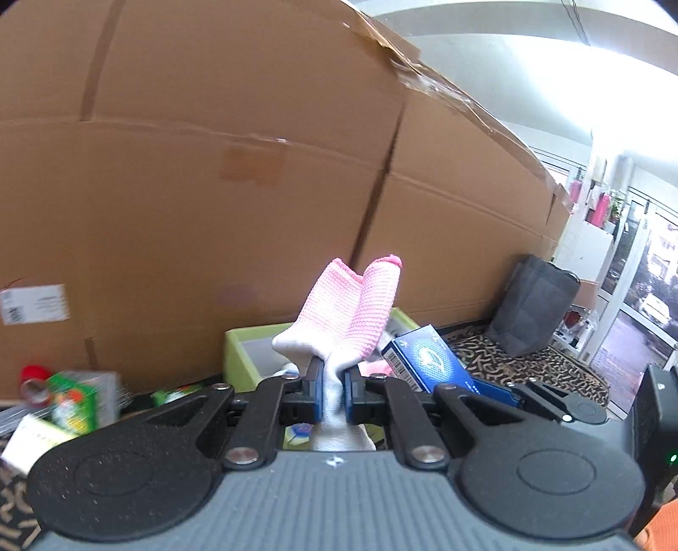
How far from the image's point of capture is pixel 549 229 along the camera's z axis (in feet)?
2.484

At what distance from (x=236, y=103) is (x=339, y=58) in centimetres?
12.4

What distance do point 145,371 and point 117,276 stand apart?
0.130 metres

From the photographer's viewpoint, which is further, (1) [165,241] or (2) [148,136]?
(1) [165,241]

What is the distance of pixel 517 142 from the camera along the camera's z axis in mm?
487

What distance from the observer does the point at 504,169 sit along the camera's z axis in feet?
1.656

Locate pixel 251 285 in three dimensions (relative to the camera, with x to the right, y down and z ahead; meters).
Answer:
(-0.094, -0.001, 0.359)

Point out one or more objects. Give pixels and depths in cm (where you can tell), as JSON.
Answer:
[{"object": "white shipping label", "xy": [34, 303]}, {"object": "cardboard wall", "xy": [212, 190], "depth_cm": 27.7}, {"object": "glove", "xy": [351, 322]}]

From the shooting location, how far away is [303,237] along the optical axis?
14.46 inches

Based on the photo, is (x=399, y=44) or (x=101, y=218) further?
(x=399, y=44)

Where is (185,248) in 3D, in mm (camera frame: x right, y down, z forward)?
(-146, -38, 289)

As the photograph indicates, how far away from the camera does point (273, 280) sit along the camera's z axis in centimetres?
37.3

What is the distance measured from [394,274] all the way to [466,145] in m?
0.395

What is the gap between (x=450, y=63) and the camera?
142.2 cm

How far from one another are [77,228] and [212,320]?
188 millimetres

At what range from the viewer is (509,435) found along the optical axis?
0.193 feet

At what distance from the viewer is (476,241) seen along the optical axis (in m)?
0.562

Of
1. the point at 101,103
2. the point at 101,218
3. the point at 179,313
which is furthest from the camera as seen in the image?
the point at 179,313
